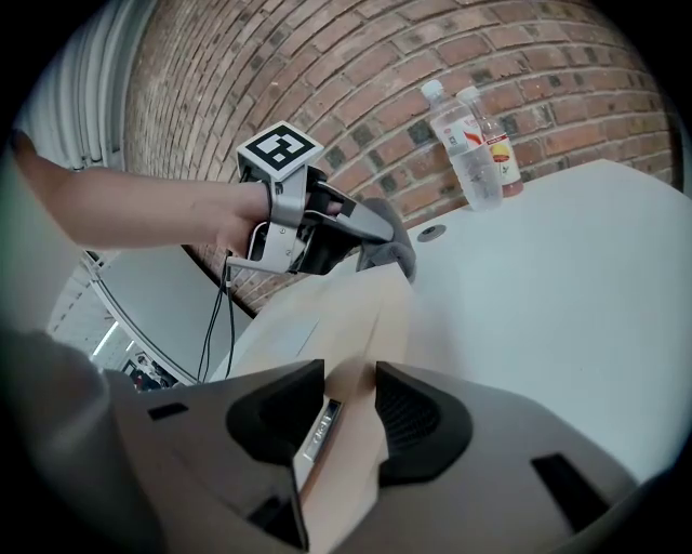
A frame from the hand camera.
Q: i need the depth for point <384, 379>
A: 87 millimeters
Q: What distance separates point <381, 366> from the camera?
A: 92 millimeters
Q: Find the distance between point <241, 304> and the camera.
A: 1054 millimeters
